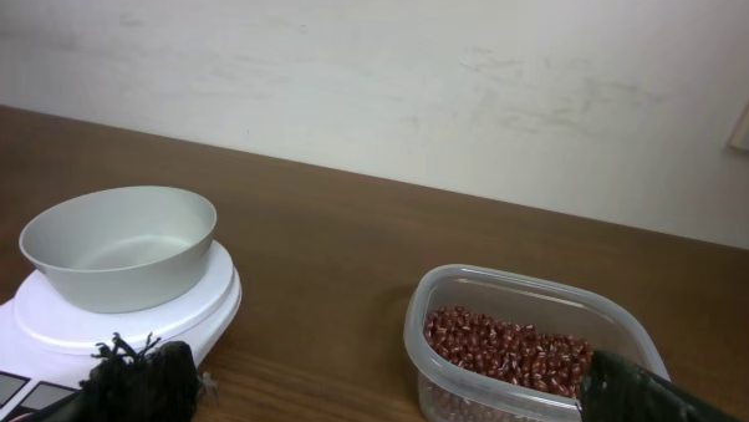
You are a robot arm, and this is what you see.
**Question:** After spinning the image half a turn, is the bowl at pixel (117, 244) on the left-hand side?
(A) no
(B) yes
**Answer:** A

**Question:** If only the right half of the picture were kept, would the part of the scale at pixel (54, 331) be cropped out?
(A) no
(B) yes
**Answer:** B

